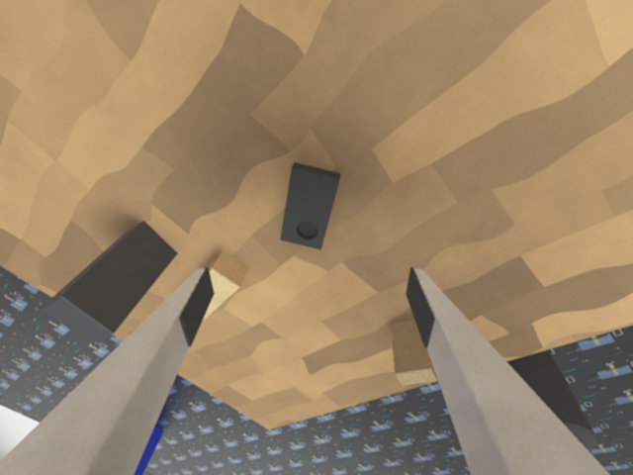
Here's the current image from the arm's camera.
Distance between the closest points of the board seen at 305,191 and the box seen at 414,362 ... 4 inches
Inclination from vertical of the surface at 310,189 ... 90°
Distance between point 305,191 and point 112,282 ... 6 inches
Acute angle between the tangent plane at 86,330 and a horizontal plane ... 0°
